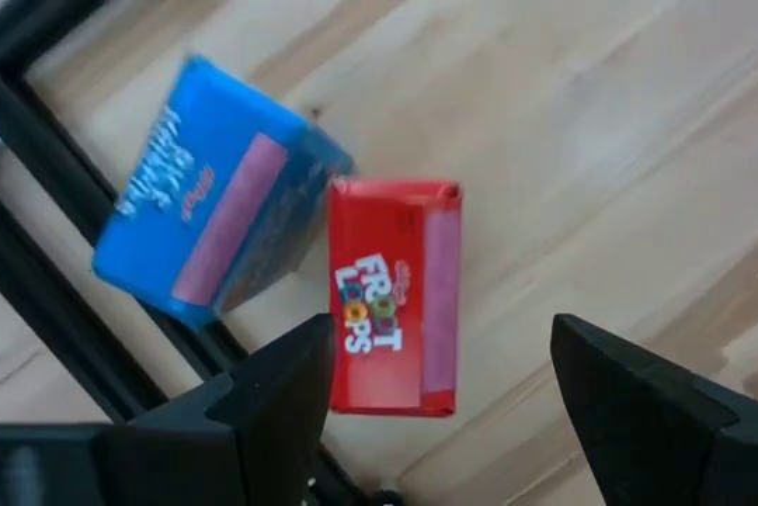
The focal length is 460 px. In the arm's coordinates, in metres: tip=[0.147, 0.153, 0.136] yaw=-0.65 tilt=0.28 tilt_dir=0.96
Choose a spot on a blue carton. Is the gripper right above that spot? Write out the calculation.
Blue carton: pixel (204, 211)
Going straight down, the gripper lands at: (443, 314)
Offset right in the picture ~ -0.069 m
Offset up in the picture ~ 0.032 m
Picture right, in the arm's axes = (cos(yaw), sin(yaw)) = (cos(-0.65), sin(-0.65)) = (0.796, -0.605)
Picture up, in the arm's axes = (-sin(yaw), cos(yaw)) = (0.605, 0.796)
Move = offset right * picture right + offset up * picture up = -0.069 * (0.796, -0.605) + 0.032 * (0.605, 0.796) = (-0.036, 0.067) m
Goal = tip + move = (0.147, 0.153) + (-0.036, 0.067) = (0.111, 0.220) m
Distance to move = sqrt((-0.036)**2 + 0.067**2) = 0.076 m
Lined up (within 0.02 m)? 0.076 >= 0.02, so no
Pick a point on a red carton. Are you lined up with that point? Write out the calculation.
Red carton: pixel (393, 294)
Going straight down, the gripper lands at: (443, 314)
Offset right in the picture ~ -0.015 m
Offset up in the picture ~ 0.006 m
Picture right, in the arm's axes = (cos(yaw), sin(yaw)) = (cos(-0.65), sin(-0.65)) = (0.796, -0.605)
Picture up, in the arm's axes = (-sin(yaw), cos(yaw)) = (0.605, 0.796)
Move = offset right * picture right + offset up * picture up = -0.015 * (0.796, -0.605) + 0.006 * (0.605, 0.796) = (-0.008, 0.014) m
Goal = tip + move = (0.147, 0.153) + (-0.008, 0.014) = (0.139, 0.167) m
Distance to move = sqrt((-0.008)**2 + 0.014**2) = 0.016 m
Lined up (within 0.02 m)? 0.016 < 0.02, so yes
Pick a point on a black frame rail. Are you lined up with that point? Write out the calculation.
Black frame rail: pixel (59, 172)
Going straight down, the gripper lands at: (443, 314)
Offset right in the picture ~ -0.198 m
Offset up in the picture ~ 0.057 m
Picture right, in the arm's axes = (cos(yaw), sin(yaw)) = (cos(-0.65), sin(-0.65)) = (0.796, -0.605)
Picture up, in the arm's axes = (-sin(yaw), cos(yaw)) = (0.605, 0.796)
Move = offset right * picture right + offset up * picture up = -0.198 * (0.796, -0.605) + 0.057 * (0.605, 0.796) = (-0.123, 0.165) m
Goal = tip + move = (0.147, 0.153) + (-0.123, 0.165) = (0.024, 0.318) m
Distance to move = sqrt((-0.123)**2 + 0.165**2) = 0.206 m
Lined up (within 0.02 m)? 0.206 >= 0.02, so no
